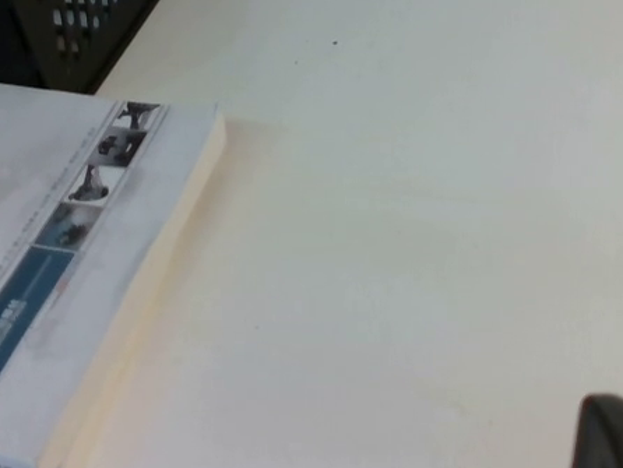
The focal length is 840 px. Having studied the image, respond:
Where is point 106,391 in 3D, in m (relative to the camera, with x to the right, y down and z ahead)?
(-0.080, 0.062, 0.331)

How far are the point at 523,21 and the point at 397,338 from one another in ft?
0.76

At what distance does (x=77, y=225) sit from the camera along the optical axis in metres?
0.36

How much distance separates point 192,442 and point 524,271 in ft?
0.51

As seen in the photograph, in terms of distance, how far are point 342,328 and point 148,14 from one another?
0.27 meters

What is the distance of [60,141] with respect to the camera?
0.40 meters

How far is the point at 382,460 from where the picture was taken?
31.1 cm

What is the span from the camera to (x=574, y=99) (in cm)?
43.6

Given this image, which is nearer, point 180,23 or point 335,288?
point 335,288

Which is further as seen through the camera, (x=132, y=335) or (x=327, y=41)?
(x=327, y=41)

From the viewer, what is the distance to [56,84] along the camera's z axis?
43.3cm

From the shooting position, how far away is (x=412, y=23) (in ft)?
1.61

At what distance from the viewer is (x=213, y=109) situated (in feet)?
1.32

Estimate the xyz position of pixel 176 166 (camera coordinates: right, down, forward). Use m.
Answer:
(-0.061, -0.030, 0.381)

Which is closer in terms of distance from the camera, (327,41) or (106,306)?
(106,306)

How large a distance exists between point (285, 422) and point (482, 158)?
0.17 meters

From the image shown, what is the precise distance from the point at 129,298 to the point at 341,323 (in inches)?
3.44

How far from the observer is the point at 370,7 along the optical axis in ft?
1.66

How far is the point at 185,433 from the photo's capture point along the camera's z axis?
0.32 meters

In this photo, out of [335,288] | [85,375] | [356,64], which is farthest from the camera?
[356,64]

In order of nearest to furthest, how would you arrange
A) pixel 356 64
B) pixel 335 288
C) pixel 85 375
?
1. pixel 85 375
2. pixel 335 288
3. pixel 356 64

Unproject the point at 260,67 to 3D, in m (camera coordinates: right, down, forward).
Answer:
(-0.029, -0.094, 0.476)

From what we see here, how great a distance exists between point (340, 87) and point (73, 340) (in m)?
0.21
